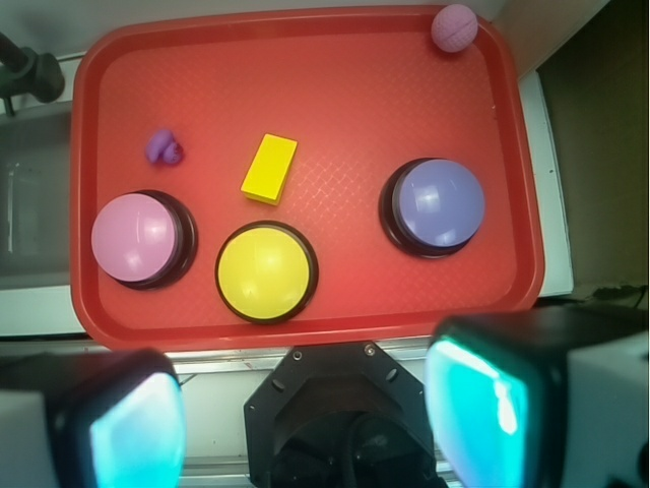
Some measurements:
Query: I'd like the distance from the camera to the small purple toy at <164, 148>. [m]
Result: Close to 0.301m.
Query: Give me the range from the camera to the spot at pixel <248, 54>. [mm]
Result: 322mm.
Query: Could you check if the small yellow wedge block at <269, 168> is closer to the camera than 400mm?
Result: yep
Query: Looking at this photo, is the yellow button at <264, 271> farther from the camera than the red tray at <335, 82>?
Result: nope
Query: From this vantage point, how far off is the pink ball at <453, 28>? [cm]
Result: That's 29.4cm.
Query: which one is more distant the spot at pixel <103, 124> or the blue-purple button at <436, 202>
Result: It would be the spot at pixel <103, 124>.
